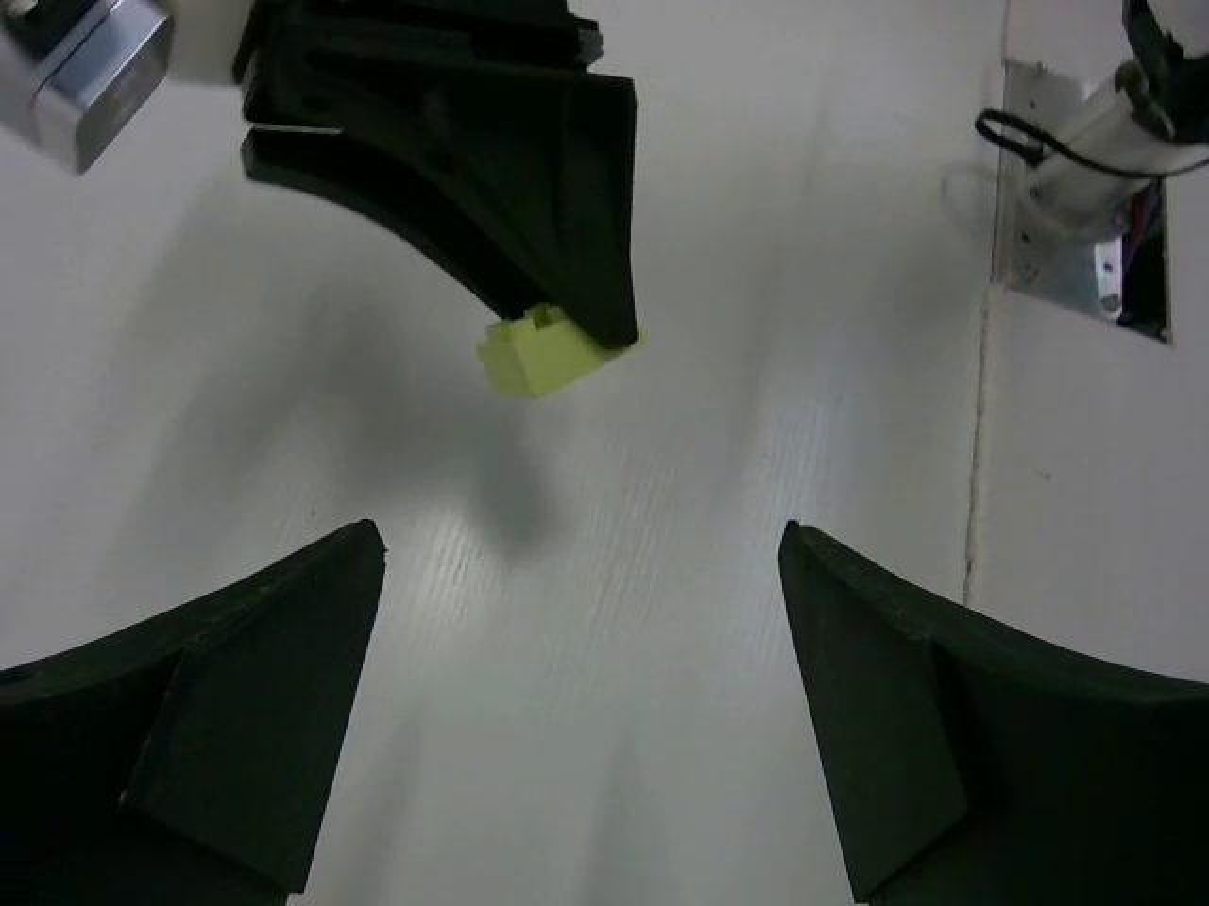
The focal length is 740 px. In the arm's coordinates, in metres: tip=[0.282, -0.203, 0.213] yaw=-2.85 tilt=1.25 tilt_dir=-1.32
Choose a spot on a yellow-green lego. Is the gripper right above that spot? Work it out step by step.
Yellow-green lego: at (539, 353)
Going straight down, the gripper lands at: (531, 657)
Offset right in the image ≈ -0.007 m
Offset up in the image ≈ 0.078 m
Image right, in the arm's axes = (cos(yaw), sin(yaw)) = (cos(-2.85), sin(-2.85)) = (-0.958, -0.287)
Image up, in the arm's axes = (-sin(yaw), cos(yaw)) = (0.287, -0.958)
Move = offset right × image right + offset up × image up = -0.007 × (-0.958, -0.287) + 0.078 × (0.287, -0.958) = (0.029, -0.073) m
New position = tip + move = (0.282, -0.203) + (0.029, -0.073) = (0.311, -0.276) m
Length of the move = √(0.029² + (-0.073)²) = 0.079 m
Lined up (within 0.02 m)? 0.079 ≥ 0.02, so no
